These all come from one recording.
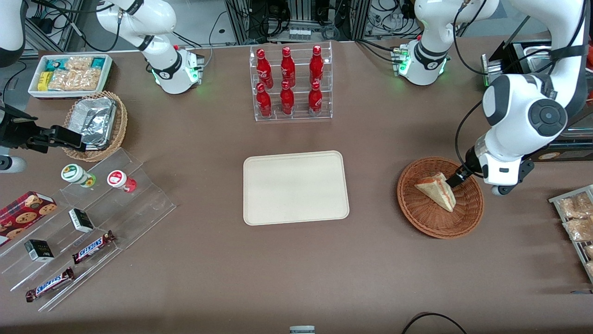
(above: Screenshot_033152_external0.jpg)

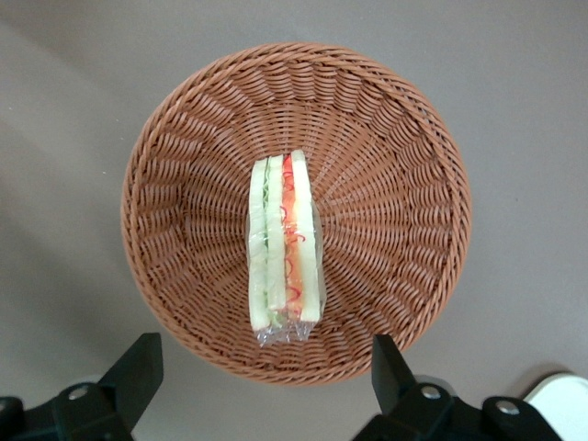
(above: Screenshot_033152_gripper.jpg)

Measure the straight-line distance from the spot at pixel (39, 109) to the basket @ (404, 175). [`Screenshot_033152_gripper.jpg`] 13.8 inches
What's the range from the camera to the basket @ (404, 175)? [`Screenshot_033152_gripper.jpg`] 13.0 inches
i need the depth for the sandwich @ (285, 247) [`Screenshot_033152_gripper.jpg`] 10.0 inches
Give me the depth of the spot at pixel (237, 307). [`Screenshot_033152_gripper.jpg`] 14.1 inches
